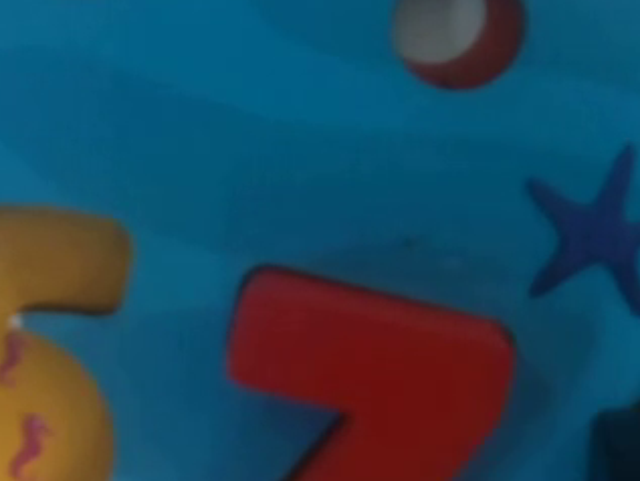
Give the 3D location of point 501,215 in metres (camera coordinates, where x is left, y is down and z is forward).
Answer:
(-0.018, -0.003, 0.121)

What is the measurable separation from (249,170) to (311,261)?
0.011 metres

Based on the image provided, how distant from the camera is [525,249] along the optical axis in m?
0.122

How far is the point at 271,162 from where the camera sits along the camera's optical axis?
0.121 meters

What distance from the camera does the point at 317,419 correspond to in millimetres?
127

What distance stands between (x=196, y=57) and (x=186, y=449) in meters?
0.041

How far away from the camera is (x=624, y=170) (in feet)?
0.393

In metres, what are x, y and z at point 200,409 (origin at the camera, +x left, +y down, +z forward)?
(0.012, 0.018, 0.127)

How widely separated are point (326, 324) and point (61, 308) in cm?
2.8

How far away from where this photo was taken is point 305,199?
0.122 m

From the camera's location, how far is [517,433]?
0.126m

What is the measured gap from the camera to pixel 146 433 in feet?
0.421

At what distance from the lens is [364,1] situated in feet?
0.385

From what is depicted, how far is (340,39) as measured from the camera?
0.118 meters

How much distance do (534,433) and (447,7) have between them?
0.044m

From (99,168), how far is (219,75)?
15 millimetres

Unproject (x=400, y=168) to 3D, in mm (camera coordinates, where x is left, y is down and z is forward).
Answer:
(-8, -7, 121)
